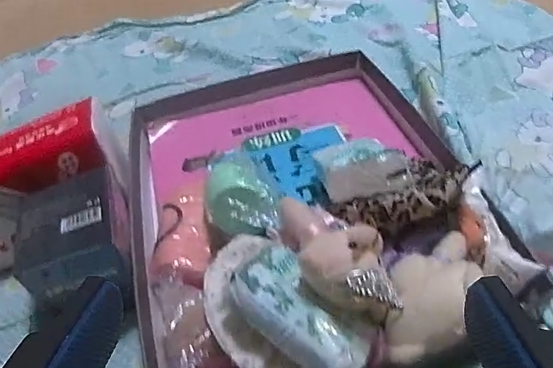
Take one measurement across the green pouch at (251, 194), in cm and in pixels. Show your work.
Real size ≈ 4.9 cm
Opposite edges: (205, 194), (281, 194)
Size in the image = 281 − 205 = 76 px
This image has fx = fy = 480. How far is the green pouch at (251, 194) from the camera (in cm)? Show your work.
Depth = focal length × real size ÷ size in the image = 480 × 4.9 ÷ 76 = 30.9 cm
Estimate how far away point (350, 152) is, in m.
0.297
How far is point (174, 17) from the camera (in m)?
0.653
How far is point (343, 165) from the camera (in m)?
0.291
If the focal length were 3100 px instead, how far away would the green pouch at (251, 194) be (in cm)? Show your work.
Depth = focal length × real size ÷ size in the image = 3100 × 4.9 ÷ 76 = 199.9 cm
